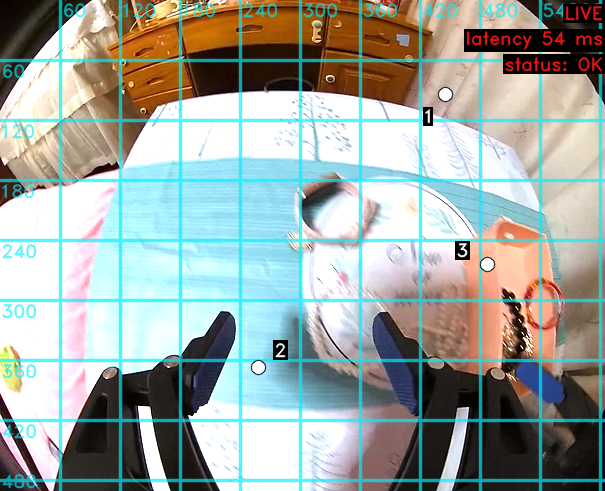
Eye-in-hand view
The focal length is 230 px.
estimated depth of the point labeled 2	6.4 inches
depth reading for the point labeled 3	6.3 inches
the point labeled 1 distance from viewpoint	18.2 inches
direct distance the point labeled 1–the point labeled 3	24.6 inches
